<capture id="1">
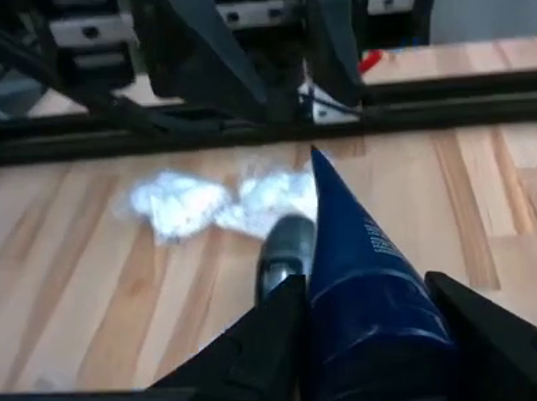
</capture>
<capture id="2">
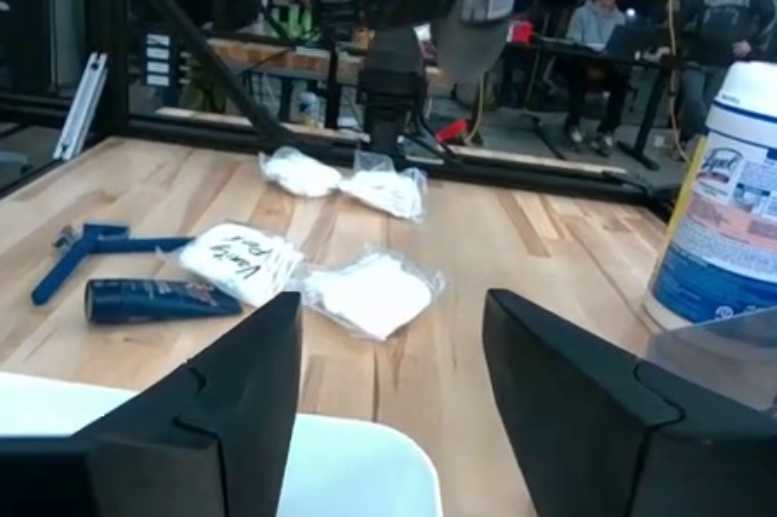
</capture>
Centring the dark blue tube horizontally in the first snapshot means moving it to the left.
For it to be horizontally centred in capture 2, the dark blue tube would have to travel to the right.
